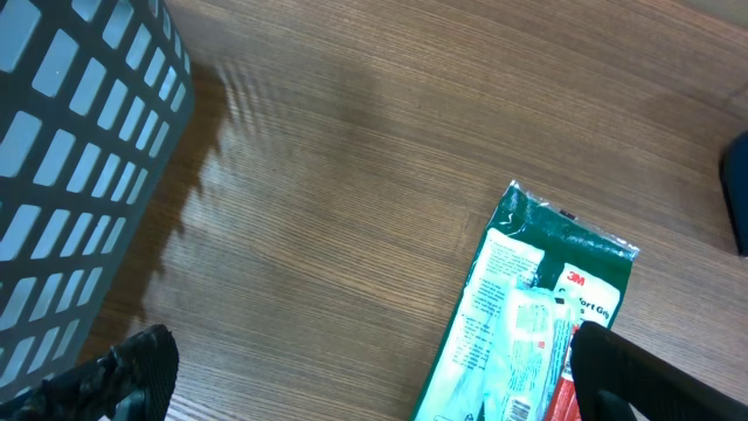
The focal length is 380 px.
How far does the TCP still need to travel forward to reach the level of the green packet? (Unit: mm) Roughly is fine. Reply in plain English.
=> The fingertips would draw even with the green packet after a forward move of 205 mm.
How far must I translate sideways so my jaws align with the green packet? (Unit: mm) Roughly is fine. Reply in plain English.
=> Measured sideways from the fingers, the position of the green packet is 145 mm to the right.
